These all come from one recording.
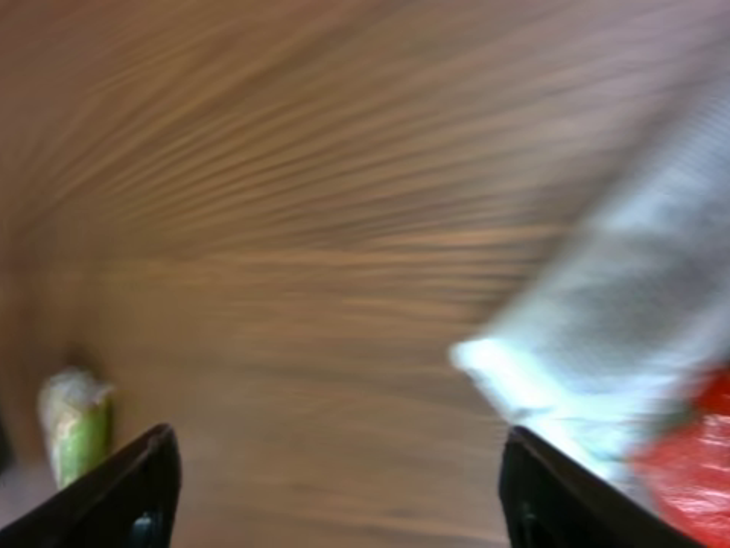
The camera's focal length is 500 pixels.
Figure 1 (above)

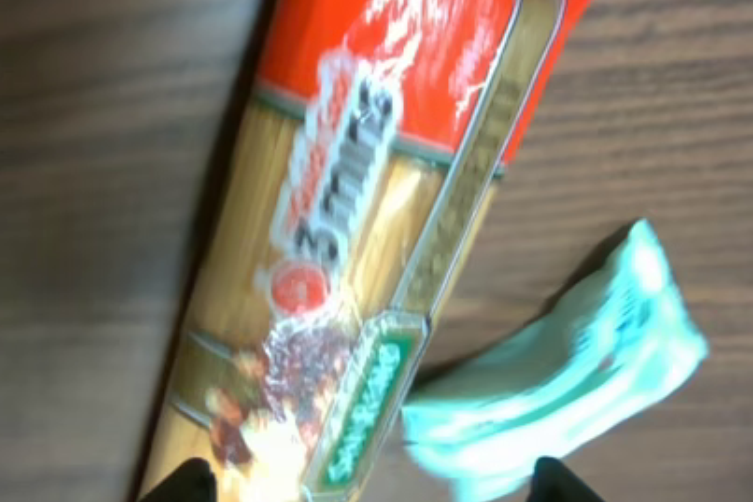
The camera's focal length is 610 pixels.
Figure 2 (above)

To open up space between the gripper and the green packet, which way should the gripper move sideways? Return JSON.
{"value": "left"}
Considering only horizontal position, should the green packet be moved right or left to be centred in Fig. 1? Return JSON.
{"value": "right"}
